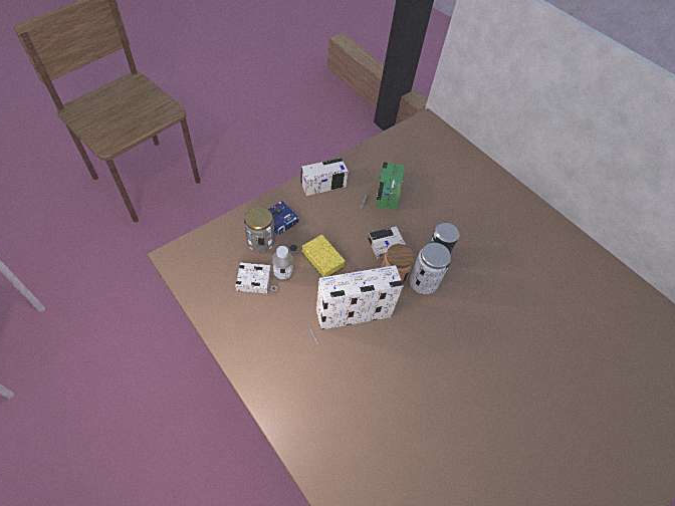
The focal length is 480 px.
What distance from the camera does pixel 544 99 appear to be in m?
1.39

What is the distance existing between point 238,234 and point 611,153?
1.04 metres

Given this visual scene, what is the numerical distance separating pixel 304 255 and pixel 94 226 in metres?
1.44

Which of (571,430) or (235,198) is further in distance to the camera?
(235,198)

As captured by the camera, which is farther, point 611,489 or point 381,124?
point 381,124

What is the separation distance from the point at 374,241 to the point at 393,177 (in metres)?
0.22

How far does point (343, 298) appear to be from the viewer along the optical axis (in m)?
1.13

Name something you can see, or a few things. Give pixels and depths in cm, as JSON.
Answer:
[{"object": "box", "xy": [283, 217], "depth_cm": 140.5}, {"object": "bottle", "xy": [282, 264], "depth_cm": 124.9}]

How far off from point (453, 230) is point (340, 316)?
1.281ft

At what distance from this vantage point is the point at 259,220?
50.40 inches

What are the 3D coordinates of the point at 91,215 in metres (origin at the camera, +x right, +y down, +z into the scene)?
(-1.227, -0.189, 2.318)

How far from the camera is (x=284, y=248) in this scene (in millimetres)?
1242

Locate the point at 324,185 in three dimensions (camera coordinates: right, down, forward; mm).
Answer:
(-41, -210, 1483)

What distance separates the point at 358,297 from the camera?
1141mm

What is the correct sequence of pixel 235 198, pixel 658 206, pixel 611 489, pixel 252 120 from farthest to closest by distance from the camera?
1. pixel 252 120
2. pixel 235 198
3. pixel 658 206
4. pixel 611 489

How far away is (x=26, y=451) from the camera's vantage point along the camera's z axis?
171.2 centimetres

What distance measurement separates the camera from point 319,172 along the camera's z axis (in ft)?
4.78

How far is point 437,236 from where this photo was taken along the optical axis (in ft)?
4.26
